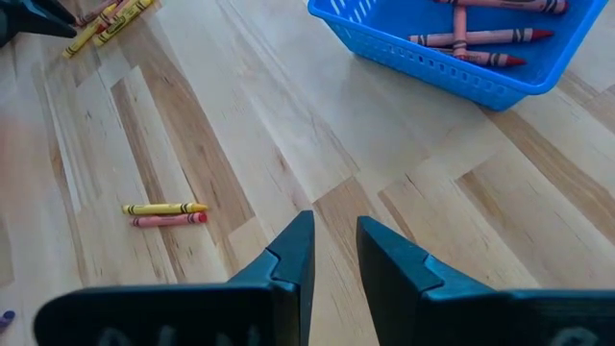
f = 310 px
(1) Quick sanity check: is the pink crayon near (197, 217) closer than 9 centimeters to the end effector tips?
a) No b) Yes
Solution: a
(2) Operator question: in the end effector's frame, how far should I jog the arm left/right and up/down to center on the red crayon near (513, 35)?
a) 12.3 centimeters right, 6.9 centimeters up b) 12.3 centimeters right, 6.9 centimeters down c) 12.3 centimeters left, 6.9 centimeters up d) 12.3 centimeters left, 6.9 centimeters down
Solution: a
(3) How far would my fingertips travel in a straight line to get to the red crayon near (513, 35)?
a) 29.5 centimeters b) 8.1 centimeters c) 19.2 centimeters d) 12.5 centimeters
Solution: c
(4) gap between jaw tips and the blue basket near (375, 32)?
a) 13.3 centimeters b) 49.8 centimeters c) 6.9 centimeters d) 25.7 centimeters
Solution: a
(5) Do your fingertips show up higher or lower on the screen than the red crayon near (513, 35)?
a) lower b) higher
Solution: a
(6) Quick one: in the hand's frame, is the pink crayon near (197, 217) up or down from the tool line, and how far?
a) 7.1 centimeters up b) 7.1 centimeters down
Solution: b
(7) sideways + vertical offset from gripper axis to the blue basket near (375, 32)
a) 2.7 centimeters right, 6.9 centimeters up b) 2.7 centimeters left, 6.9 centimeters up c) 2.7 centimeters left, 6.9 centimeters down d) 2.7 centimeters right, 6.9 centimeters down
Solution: a
